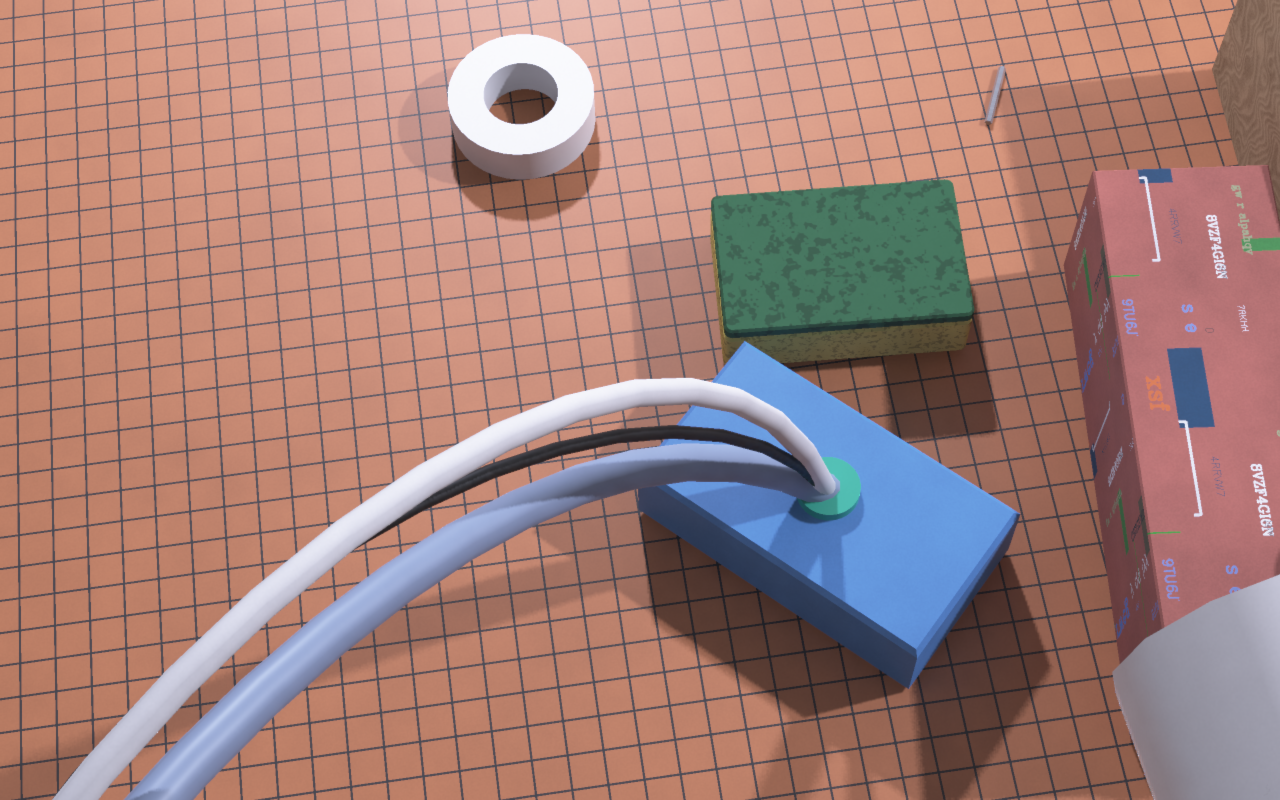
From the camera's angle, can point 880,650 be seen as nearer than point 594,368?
Yes

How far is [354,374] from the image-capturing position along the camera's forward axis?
0.86 m

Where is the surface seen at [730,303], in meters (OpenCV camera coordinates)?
(0.036, -0.038, 0.840)

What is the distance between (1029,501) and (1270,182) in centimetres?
15.3

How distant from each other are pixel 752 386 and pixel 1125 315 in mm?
142

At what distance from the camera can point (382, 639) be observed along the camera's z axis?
81.0cm

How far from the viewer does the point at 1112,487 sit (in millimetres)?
802

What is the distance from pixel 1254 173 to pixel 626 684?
1.018ft

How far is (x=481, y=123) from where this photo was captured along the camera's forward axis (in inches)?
35.28

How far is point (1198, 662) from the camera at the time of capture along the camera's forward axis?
16.84 inches

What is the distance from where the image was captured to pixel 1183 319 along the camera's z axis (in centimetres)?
78.6

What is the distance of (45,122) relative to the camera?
92.4cm

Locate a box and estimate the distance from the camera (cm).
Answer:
[1180,384], 77.4 cm

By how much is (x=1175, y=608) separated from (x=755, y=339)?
0.658 ft

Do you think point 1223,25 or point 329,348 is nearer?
point 329,348

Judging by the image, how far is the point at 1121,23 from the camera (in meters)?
0.94

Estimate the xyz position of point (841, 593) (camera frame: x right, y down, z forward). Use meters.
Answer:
(0.074, 0.071, 0.776)

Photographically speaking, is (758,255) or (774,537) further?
(758,255)
